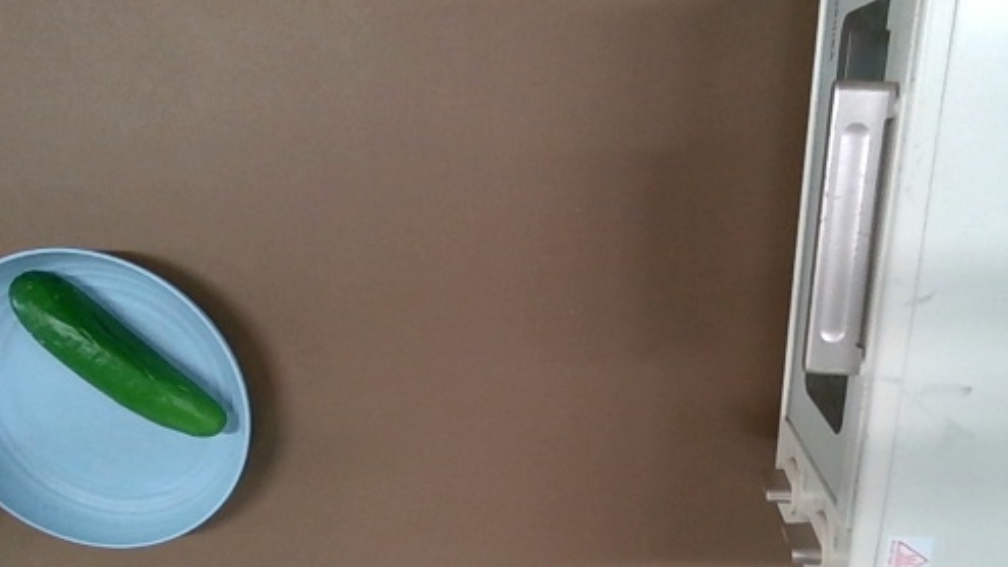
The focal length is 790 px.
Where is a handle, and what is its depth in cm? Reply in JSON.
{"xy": [860, 105], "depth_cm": 34.1}
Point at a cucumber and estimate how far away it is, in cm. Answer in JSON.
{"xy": [74, 329], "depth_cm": 52.3}
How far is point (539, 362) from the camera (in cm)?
57.2
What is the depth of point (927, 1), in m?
0.316
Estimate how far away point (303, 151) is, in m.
0.526
